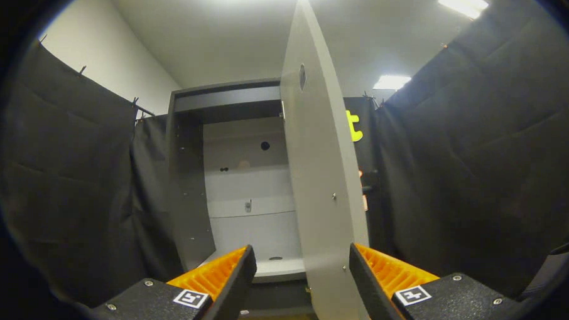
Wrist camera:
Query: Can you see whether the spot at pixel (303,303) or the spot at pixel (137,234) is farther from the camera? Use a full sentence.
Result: Of the spot at pixel (303,303) and the spot at pixel (137,234), the camera is farther from the spot at pixel (137,234).
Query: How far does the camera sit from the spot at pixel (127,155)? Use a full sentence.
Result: From the lens, the spot at pixel (127,155) is about 1066 mm away.
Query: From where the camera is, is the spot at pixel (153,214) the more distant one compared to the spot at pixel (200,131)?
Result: Yes
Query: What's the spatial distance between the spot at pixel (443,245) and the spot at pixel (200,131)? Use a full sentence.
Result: The 3D distance between the spot at pixel (443,245) and the spot at pixel (200,131) comes to 1322 mm.
